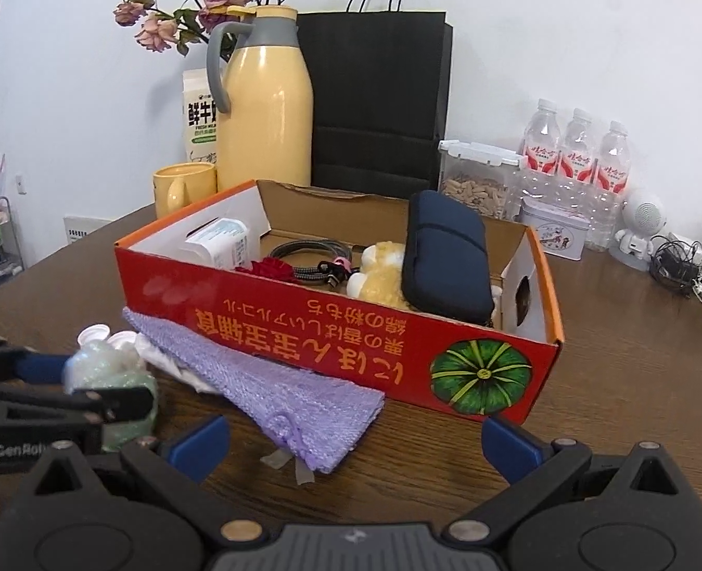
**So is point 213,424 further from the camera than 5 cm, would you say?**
Yes

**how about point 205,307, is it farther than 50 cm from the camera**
No

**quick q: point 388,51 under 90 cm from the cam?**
Yes

